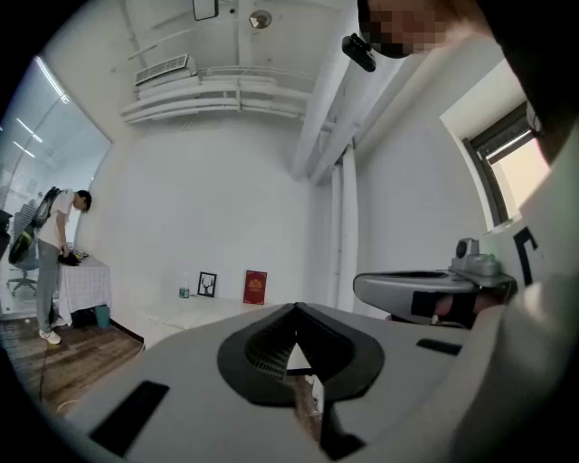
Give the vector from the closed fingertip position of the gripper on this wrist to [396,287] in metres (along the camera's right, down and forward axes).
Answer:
(0.070, -0.014, -0.028)

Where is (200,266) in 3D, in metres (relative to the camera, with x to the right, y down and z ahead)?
(-0.800, 0.290, 1.050)

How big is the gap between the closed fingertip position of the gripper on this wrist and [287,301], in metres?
1.13

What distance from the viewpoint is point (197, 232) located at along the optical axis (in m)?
1.10

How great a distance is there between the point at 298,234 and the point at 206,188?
39.99 inches

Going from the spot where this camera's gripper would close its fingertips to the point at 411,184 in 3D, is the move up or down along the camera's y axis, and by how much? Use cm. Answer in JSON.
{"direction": "up", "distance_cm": 31.6}

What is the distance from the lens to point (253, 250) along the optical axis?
115.2cm

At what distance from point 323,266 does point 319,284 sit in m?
0.17

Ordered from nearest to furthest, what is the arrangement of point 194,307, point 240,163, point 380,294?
point 380,294 → point 194,307 → point 240,163

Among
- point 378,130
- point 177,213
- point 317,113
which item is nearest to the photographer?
point 317,113

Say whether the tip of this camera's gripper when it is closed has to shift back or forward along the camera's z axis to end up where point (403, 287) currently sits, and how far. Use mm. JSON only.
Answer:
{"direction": "back", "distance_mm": 32}

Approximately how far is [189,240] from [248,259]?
1.922ft

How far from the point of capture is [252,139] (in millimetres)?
1394

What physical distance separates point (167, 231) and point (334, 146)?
5.335 ft

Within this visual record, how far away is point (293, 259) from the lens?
118.8 centimetres

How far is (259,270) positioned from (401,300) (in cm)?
113.7

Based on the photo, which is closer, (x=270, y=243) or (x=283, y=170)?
(x=270, y=243)

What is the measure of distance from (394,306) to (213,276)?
4.131 ft

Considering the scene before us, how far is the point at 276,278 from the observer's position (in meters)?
1.13

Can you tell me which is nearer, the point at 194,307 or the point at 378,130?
the point at 194,307

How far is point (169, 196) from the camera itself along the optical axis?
1119 mm

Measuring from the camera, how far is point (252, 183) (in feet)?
4.19

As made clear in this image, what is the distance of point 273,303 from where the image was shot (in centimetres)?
108.1

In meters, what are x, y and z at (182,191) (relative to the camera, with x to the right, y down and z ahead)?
(-1.126, -0.435, 1.152)

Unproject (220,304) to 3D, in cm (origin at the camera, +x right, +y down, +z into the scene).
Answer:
(-53.1, 52.9, 88.1)

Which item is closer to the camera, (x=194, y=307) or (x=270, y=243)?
(x=194, y=307)

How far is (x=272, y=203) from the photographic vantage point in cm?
126.2
